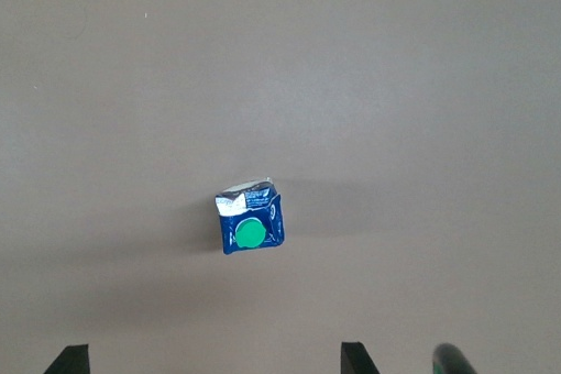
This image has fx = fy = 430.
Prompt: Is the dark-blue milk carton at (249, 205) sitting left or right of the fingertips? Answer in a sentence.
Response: With respect to the fingers, the dark-blue milk carton is located on the right.

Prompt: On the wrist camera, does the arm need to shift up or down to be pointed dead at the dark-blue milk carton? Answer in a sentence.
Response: For the fingers to point right at the dark-blue milk carton, the wrist-cam view says move up.

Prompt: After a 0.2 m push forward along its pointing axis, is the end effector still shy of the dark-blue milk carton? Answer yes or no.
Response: yes

